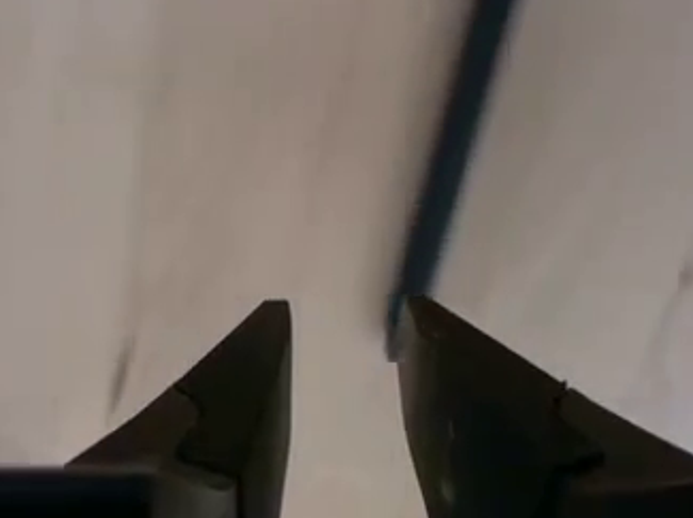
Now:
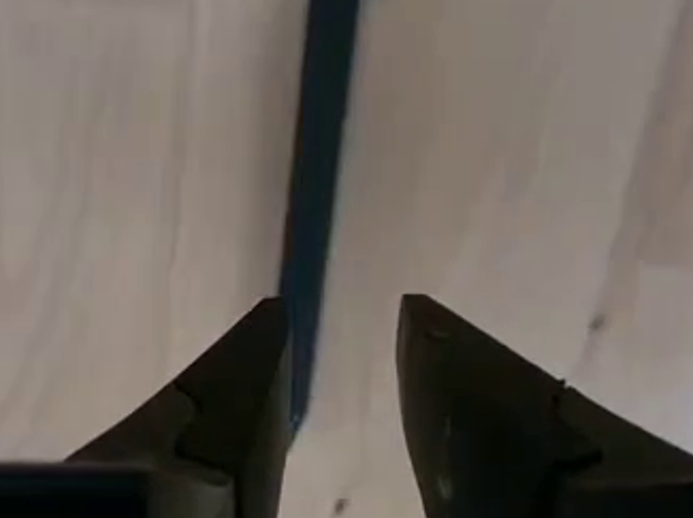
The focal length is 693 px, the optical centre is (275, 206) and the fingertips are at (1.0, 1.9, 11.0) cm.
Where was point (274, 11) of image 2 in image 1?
out of view
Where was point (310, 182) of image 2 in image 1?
[449, 145]
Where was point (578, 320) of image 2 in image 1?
[668, 279]
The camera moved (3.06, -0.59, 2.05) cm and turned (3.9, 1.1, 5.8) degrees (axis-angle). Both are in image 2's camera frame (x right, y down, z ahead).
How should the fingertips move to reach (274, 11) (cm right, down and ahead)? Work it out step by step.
Match in image 1: out of view, so can't triangulate
Depth: about 13.8 cm
Right of the camera = (x - centre x) * depth / focal length = (274 - 275) * 13.8 / 693 = 0.0 cm
Down from the camera = (y - centre y) * depth / focal length = (11 - 206) * 13.8 / 693 = -3.9 cm
From the fingertips = (right, down, depth) - fingertips = (0.0, -3.9, 13.8) - (1.0, 1.9, 11.0) = (-1.0, -5.8, 2.8) cm
Is that point where the fingertips would close? no
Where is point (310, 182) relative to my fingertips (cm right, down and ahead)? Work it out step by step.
Match in image 1: (449, 145)
Lens distortion: small
With the camera's turn undone = (449, 145) rotated by (-3.9, -1.1, -5.8) degrees = (430, 176)
Disparity in x = 430 - 310 = 120 px
Pixels from centre = 430 - 275 = 155 px
Depth = (focal length * move right - pixels from centre * move ahead) / disparity = (693 * 3.06 - 155 * 2.05) / 120 = (2120.58 - 317.75) / 120 = 1802.83 / 120 = 15.0 cm
Right of the camera = (x - centre x) * depth / focal length = (310 - 275) * 15.0 / 693 = 0.8 cm
Down from the camera = (y - centre y) * depth / focal length = (182 - 206) * 15.0 / 693 = -0.5 cm
From the fingertips = (right, down, depth) - fingertips = (0.8, -0.5, 15.0) - (1.0, 1.9, 11.0) = (-0.2, -2.4, 4.0) cm
Is that point where the fingertips would close? no
